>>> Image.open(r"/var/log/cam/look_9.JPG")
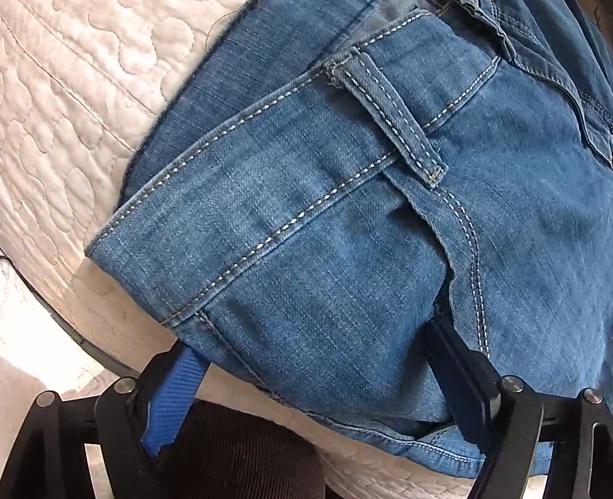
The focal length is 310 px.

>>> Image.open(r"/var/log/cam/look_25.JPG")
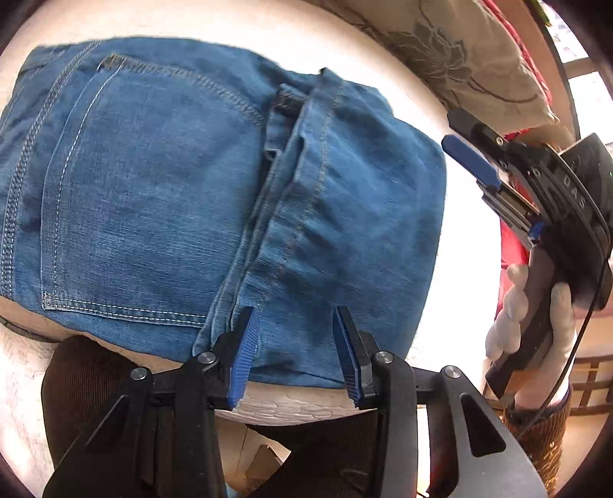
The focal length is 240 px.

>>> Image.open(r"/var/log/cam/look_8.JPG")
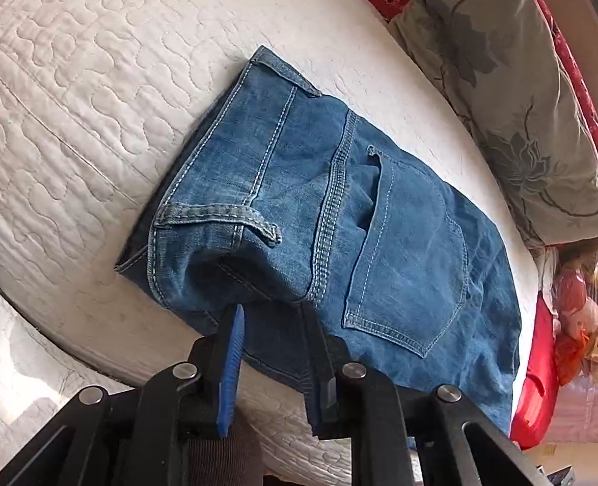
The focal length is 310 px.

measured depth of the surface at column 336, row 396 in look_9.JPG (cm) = 10
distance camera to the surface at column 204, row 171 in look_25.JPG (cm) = 11
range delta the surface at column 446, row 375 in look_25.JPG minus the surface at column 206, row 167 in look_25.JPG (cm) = -5
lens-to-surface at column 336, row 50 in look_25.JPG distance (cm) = 18
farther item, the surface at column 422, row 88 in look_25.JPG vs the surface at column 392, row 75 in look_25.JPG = surface at column 422, row 88 in look_25.JPG
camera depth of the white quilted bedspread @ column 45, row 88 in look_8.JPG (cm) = 13
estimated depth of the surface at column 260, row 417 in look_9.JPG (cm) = 16
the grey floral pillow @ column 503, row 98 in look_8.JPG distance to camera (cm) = 41
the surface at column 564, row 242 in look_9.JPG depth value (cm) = 12
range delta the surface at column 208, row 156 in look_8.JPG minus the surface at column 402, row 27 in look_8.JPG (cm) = -24
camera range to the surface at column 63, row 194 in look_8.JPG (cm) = 15
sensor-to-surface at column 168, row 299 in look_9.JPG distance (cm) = 9
